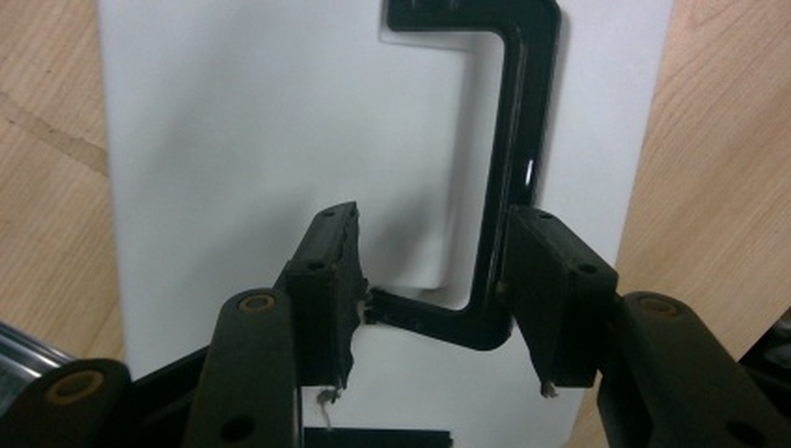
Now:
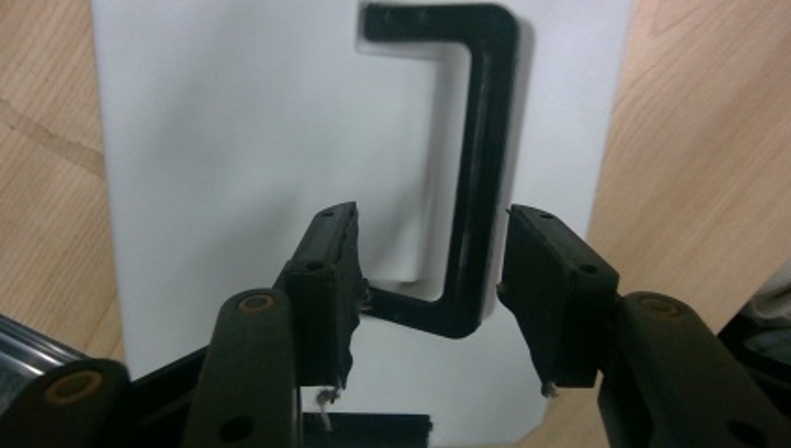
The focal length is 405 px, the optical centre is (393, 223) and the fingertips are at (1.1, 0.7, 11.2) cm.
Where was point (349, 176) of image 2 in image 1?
[366, 179]
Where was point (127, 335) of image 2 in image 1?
[129, 338]
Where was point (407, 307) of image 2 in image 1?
[429, 316]
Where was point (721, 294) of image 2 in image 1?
[756, 303]
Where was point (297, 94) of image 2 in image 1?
[313, 89]
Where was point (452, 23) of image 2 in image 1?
[485, 10]
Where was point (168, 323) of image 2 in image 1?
[172, 328]
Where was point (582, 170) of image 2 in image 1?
[618, 171]
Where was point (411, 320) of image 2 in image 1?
[433, 329]
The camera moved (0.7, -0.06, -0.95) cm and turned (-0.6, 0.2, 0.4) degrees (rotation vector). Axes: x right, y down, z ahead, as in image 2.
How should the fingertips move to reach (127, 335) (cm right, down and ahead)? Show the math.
In image 1: (129, 338)
Lens distortion: small
Without the rotation = (129, 338) rotated by (0.6, -0.2, -0.4) degrees = (129, 336)
Shift in x = 129 - 127 = 2 px, too small to triangulate
Depth by eye ≈ 15.4 cm
Right of the camera = (x - centre x) * depth / focal length = (127 - 393) * 15.4 / 405 = -10.1 cm
Down from the camera = (y - centre y) * depth / focal length = (335 - 223) * 15.4 / 405 = 4.3 cm
Offset = (right, down, depth) - fingertips = (-10.1, 4.3, 15.4) - (1.1, 0.7, 11.2) = (-11.2, 3.6, 4.2) cm
Between the fingers? no
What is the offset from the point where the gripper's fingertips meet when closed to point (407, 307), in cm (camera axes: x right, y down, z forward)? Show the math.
In image 1: (429, 316)
Lens distortion: small
Without the rotation = (429, 316) rotated by (0.6, -0.2, -0.4) degrees = (428, 311)
Shift in x = 428 - 407 = 21 px
Pixels from centre = 428 - 393 = 35 px
Depth = (focal length * move right - pixels from centre * move ahead) / shift = (405 * 0.7 - 35 * (-0.95)) / 21 = (283.5 - (-33.25)) / 21 = 316.75 / 21 = 15.1 cm
Right of the camera = (x - centre x) * depth / focal length = (407 - 393) * 15.1 / 405 = 0.5 cm
Down from the camera = (y - centre y) * depth / focal length = (307 - 223) * 15.1 / 405 = 3.1 cm
Offset = (right, down, depth) - fingertips = (0.5, 3.1, 15.1) - (1.1, 0.7, 11.2) = (-0.6, 2.4, 3.9) cm
Between the fingers? no
